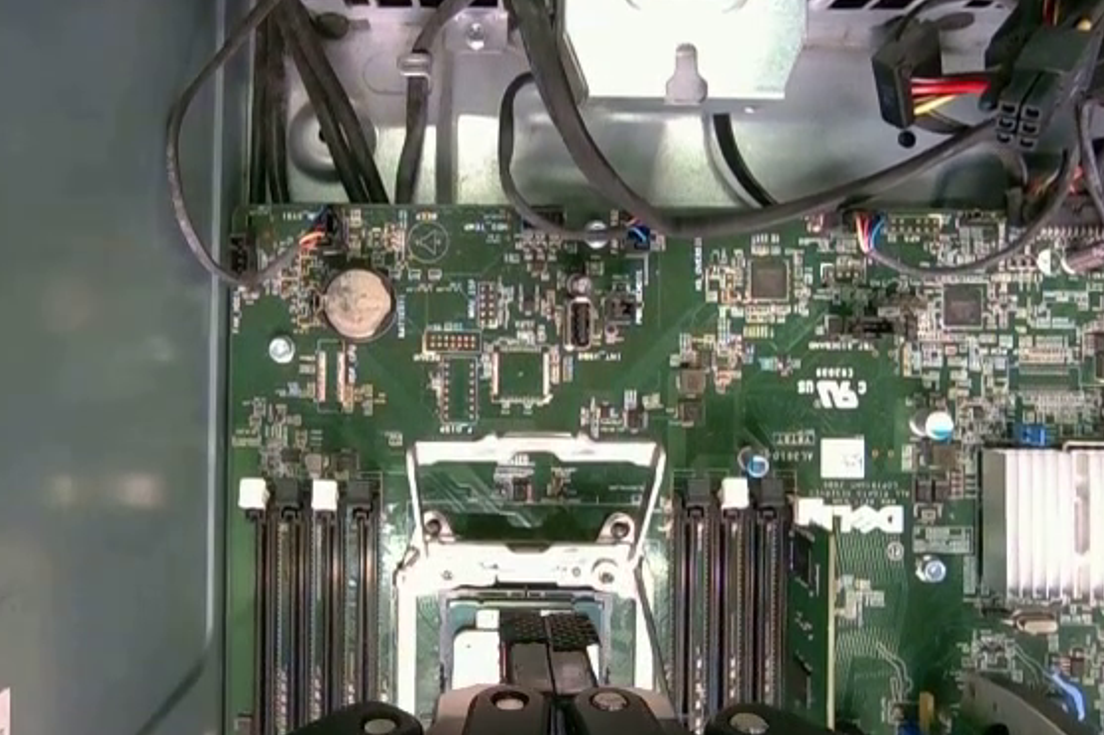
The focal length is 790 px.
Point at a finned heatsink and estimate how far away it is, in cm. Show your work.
Position in the image: (1049, 518)
Edges: (1048, 448), (1048, 601)
Size in the image = 601 - 448 = 153 px
Physical size ≈ 4.4 cm
Distance = focal length * physical size / size in the image = 790 * 4.4 / 153 = 22.7 cm
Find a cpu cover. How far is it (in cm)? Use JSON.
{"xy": [538, 496], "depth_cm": 23.5}
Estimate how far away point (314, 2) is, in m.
0.241
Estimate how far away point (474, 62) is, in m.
0.252
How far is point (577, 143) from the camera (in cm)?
17.4
